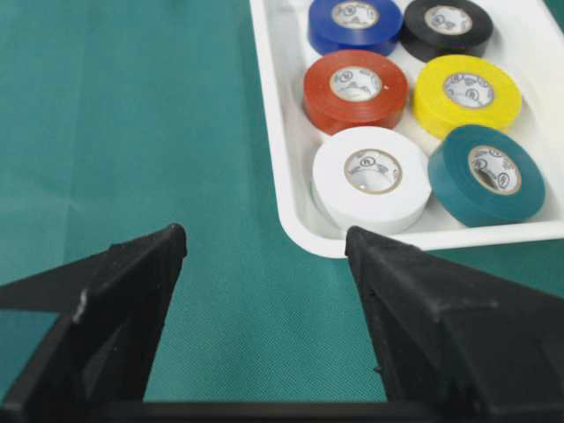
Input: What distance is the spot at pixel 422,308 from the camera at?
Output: About 9.9 centimeters
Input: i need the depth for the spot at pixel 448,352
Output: About 8.9 centimeters
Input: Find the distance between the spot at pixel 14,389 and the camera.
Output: About 7.8 centimeters
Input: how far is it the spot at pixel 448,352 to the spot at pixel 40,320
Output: About 6.2 centimeters
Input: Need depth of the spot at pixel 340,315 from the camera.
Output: About 32.9 centimeters
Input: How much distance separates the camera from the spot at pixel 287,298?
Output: About 33.5 centimeters
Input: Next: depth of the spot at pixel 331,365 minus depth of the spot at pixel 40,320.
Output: About 22.7 centimeters
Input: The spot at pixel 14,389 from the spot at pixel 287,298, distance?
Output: About 26.2 centimeters
